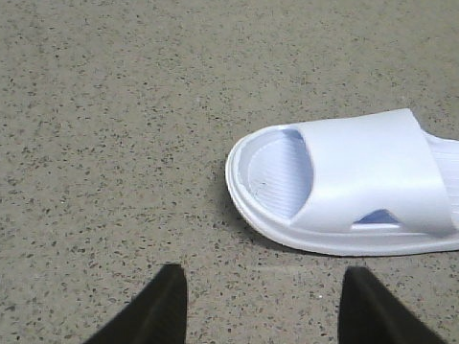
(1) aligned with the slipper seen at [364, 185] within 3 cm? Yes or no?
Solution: no
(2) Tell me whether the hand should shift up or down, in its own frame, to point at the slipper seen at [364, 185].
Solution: down
